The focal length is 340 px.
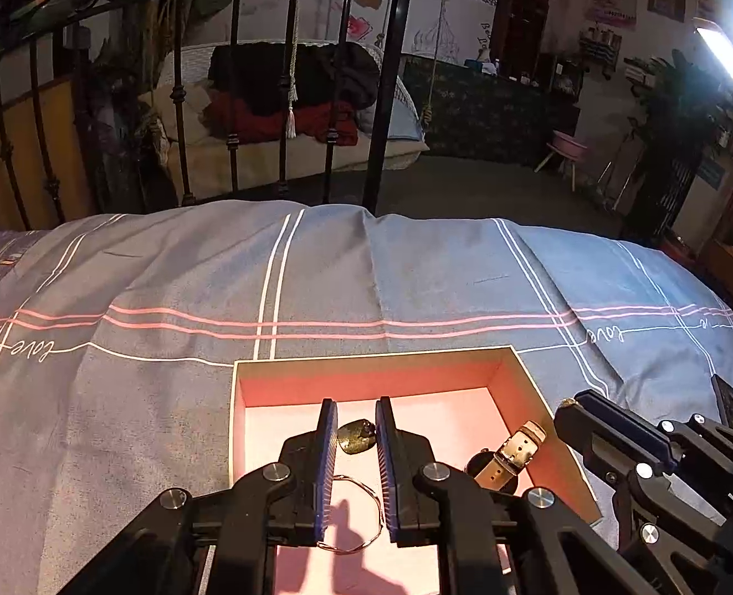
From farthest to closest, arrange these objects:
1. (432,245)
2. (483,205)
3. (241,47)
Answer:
(483,205), (241,47), (432,245)

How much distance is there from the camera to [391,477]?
7.9 centimetres

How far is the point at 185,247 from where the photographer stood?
333 mm

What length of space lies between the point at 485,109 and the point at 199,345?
265.5 cm

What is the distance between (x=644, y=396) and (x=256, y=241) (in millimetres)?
448

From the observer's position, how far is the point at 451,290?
0.353 meters

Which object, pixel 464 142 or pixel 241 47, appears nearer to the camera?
pixel 241 47

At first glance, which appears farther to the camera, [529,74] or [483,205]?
[529,74]

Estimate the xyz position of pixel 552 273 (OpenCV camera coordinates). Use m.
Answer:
(0.248, -0.035, 0.406)

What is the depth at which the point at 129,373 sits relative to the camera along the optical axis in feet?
0.694

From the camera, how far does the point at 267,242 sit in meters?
0.353

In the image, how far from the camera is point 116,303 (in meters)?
0.251

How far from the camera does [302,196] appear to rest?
48.58 inches

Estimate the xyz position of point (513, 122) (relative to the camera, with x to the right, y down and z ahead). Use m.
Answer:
(1.198, -1.443, 2.330)

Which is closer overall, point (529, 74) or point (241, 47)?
point (241, 47)

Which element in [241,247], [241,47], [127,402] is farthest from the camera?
[241,47]

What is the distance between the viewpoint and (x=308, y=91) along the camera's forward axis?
48.27 inches

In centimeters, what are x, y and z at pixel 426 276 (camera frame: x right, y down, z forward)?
(6.4, -2.3, 36.4)

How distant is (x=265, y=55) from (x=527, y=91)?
7.008 feet

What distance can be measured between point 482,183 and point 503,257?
6.220 feet

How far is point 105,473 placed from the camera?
0.495 ft

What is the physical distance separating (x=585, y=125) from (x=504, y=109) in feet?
3.312

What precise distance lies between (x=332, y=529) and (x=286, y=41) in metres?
0.780
